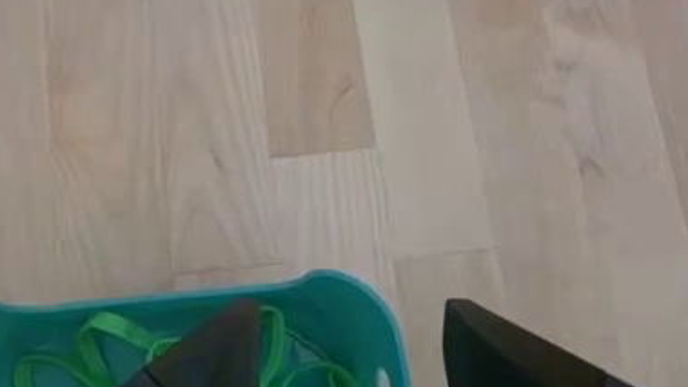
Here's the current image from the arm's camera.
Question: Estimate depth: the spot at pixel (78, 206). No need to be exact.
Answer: The spot at pixel (78, 206) appears at a camera distance of 24 centimeters.

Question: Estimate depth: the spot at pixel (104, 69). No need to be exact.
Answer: The spot at pixel (104, 69) appears at a camera distance of 26 centimeters.

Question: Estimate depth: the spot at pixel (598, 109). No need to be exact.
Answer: The spot at pixel (598, 109) appears at a camera distance of 29 centimeters.

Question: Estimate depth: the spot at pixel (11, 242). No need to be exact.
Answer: The spot at pixel (11, 242) appears at a camera distance of 23 centimeters.

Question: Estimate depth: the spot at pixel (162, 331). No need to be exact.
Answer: The spot at pixel (162, 331) appears at a camera distance of 22 centimeters.

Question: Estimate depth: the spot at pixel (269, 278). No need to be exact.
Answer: The spot at pixel (269, 278) appears at a camera distance of 24 centimeters.

